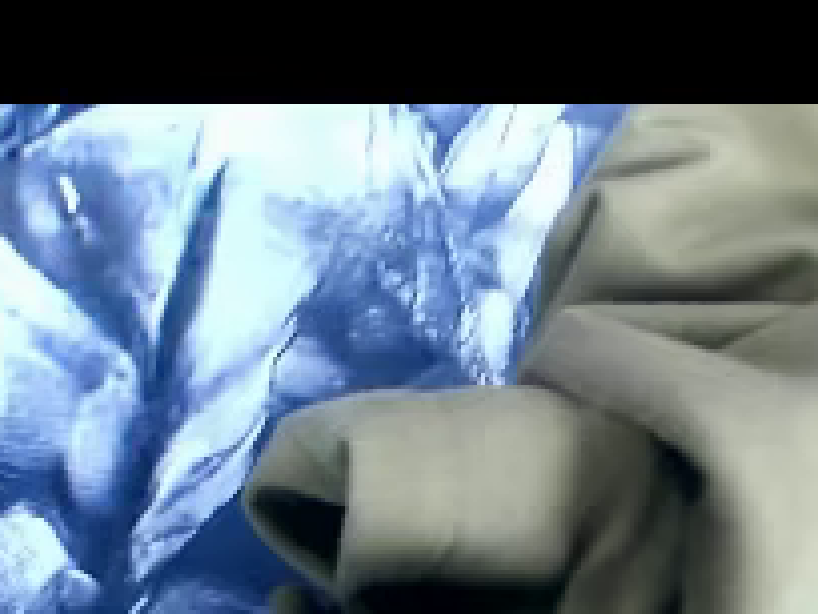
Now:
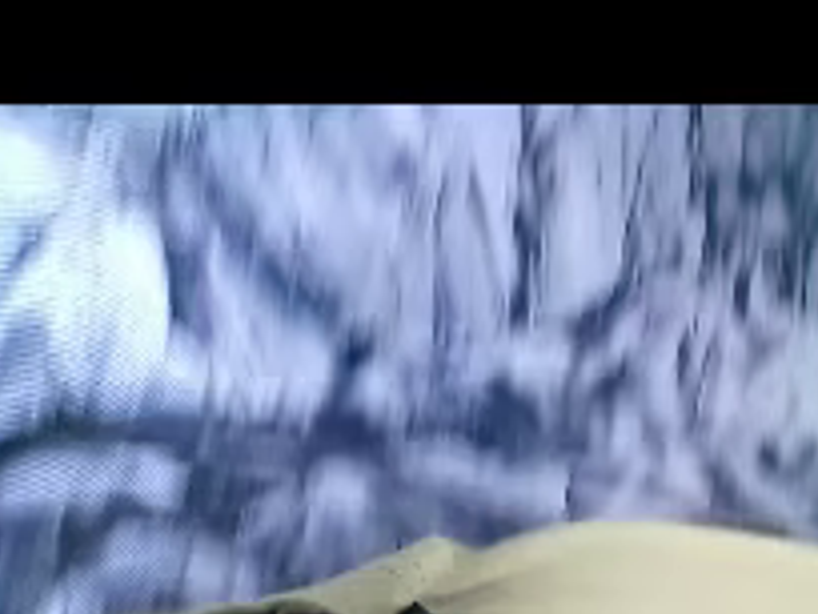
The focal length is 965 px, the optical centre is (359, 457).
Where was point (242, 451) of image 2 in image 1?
out of view
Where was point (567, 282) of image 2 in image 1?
out of view
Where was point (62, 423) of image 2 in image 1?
out of view
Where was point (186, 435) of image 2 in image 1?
out of view
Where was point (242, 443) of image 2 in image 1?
out of view
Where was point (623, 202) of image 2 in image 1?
out of view
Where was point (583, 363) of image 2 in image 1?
out of view
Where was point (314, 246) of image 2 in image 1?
out of view
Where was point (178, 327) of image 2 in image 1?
out of view
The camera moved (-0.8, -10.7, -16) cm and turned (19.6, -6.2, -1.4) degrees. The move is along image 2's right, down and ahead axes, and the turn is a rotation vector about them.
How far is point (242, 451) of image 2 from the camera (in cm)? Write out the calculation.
Same point in image 1: out of view, so can't triangulate
Estimated depth: about 28.5 cm
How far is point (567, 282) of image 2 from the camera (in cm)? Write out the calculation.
Same point in image 1: out of view, so can't triangulate
Estimated depth: about 33.8 cm
